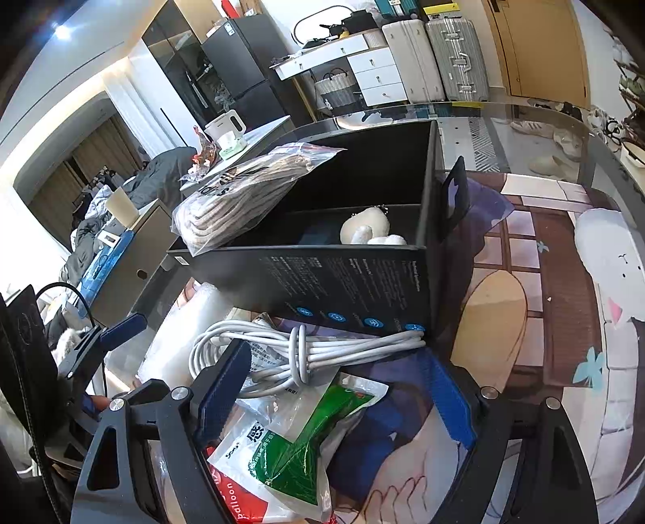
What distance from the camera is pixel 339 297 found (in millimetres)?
112

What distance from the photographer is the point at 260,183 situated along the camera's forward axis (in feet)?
0.436

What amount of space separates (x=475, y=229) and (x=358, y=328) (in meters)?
0.112

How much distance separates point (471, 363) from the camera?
10.8 cm

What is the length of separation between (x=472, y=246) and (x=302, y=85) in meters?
2.551

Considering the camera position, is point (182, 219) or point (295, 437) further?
point (182, 219)

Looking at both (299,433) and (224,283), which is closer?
(299,433)

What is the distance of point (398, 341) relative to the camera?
0.354 ft

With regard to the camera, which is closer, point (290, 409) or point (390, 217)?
point (290, 409)

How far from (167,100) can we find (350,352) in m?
3.681

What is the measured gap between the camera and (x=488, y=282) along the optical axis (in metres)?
0.131

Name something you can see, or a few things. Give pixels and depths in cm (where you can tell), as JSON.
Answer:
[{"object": "green-and-white packet", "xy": [306, 443], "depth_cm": 9.0}, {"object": "cable", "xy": [322, 346]}, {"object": "pale plush toy", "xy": [369, 231]}]

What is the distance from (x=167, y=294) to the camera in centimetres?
28.3

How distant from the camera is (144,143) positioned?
7.583 feet

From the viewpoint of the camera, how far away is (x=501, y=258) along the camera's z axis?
13.5 cm

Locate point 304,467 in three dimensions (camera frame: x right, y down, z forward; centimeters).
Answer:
(-1.3, 7.9, 8.2)

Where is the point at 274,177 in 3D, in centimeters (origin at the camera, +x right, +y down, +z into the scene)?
(-3.6, -6.1, 13.7)

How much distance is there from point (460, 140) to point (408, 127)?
192 mm
